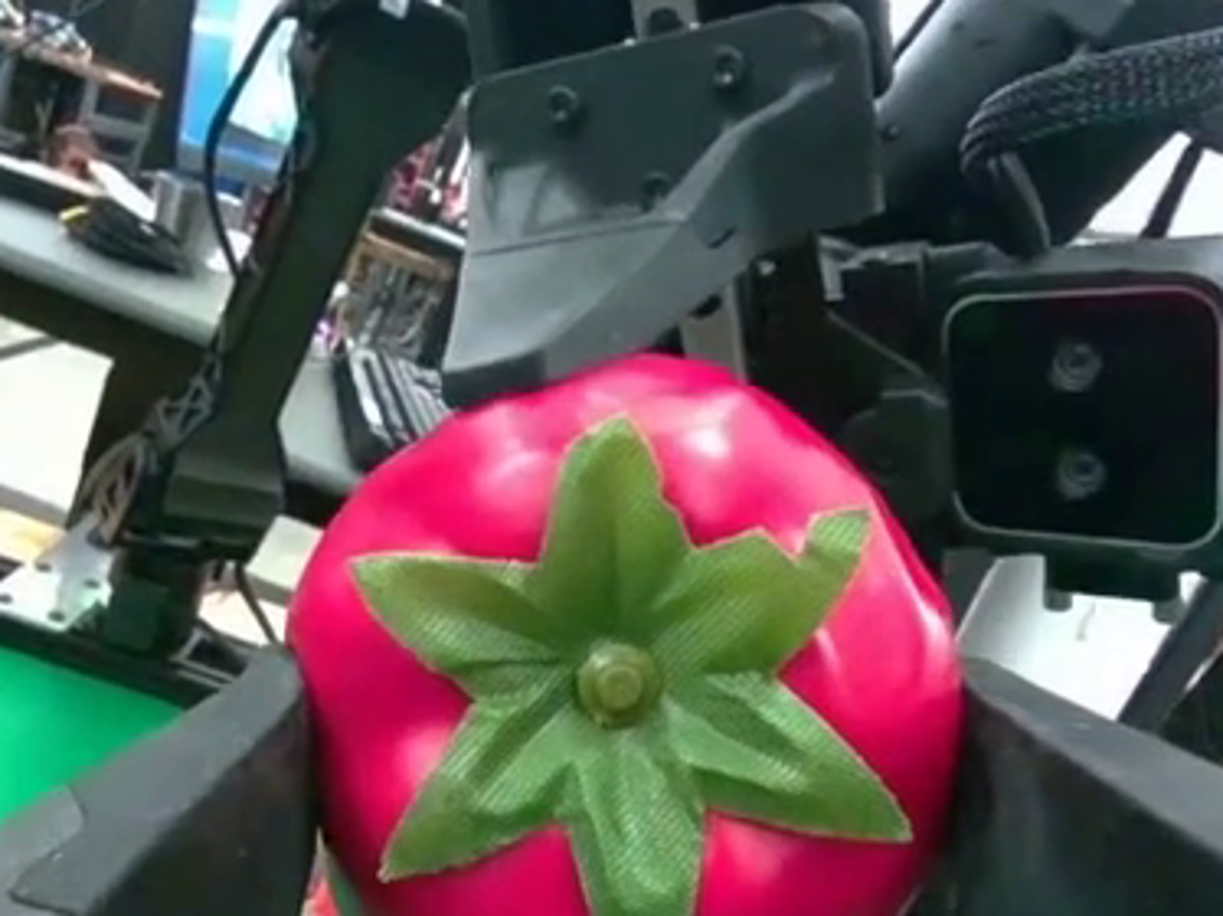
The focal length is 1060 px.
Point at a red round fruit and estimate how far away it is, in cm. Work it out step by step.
Pixel: (626, 636)
Endpoints: (320, 773), (957, 656)
Apparent size = sqrt((957 - 320)^2 + (773 - 656)^2) = 648 px
Real size: about 5.9 cm
Depth = focal length * real size / apparent size = 1060 * 5.9 / 648 = 9.7 cm
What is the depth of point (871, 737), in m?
0.089
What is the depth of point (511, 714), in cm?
9.0
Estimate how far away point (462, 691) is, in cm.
9.3
